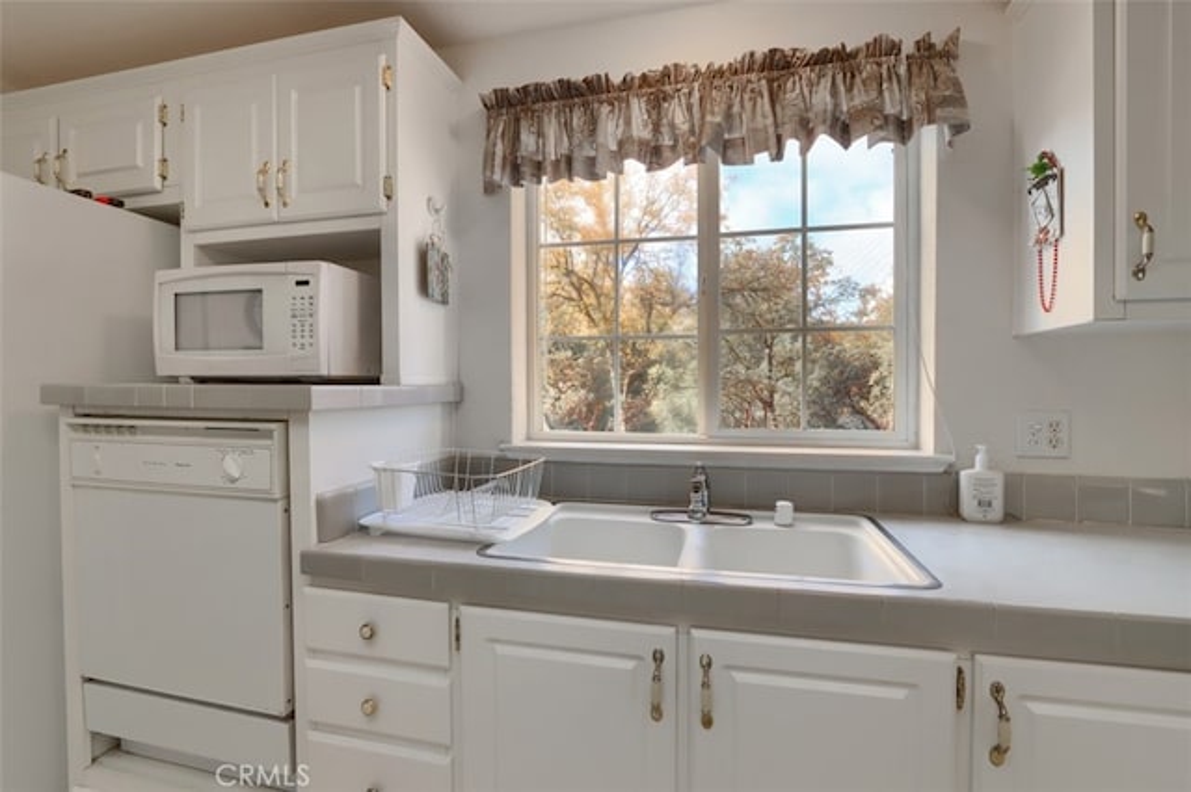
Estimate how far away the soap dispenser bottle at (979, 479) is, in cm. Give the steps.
Endpoints: (981, 444), (981, 523)
True size ≈ 20.9 cm
Apparent size = 523 - 444 = 79 px
Focal length ≈ 520 px
Depth = focal length · true size / apparent size = 520 · 20.9 / 79 = 137.6 cm
